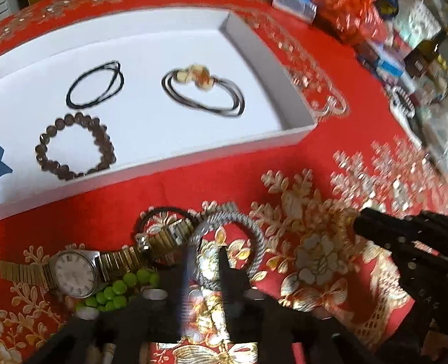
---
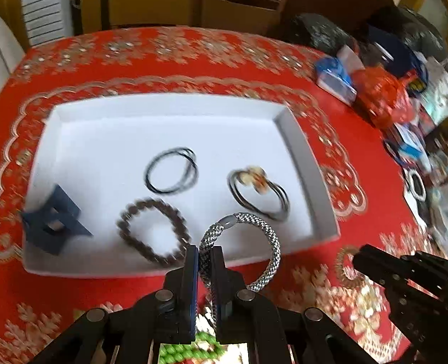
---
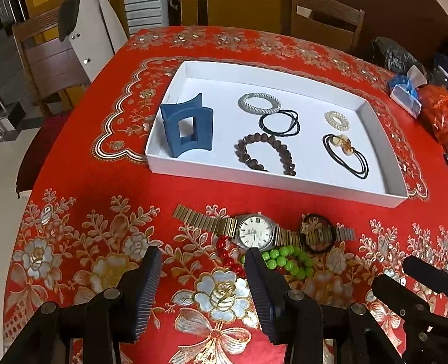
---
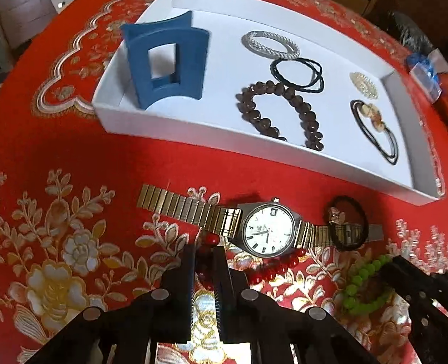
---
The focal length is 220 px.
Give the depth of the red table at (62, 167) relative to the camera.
11.5 centimetres

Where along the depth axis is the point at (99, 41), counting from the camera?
15.9 centimetres

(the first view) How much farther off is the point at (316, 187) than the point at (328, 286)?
3.4 centimetres

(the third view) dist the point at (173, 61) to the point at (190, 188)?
29.4 centimetres

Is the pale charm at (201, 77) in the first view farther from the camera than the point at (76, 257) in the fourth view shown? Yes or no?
yes

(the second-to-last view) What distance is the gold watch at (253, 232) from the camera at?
19.7 centimetres

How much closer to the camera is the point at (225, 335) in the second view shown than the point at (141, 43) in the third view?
37.6 centimetres

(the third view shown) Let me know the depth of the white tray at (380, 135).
29.4 centimetres

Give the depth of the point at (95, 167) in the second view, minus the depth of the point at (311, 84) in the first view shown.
-4.9 centimetres

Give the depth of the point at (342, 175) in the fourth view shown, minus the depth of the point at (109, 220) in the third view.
-5.3 centimetres

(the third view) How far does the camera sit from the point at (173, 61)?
38.1 centimetres

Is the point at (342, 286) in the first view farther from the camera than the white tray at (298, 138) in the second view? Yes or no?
no

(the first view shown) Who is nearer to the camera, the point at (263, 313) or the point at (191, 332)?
the point at (263, 313)

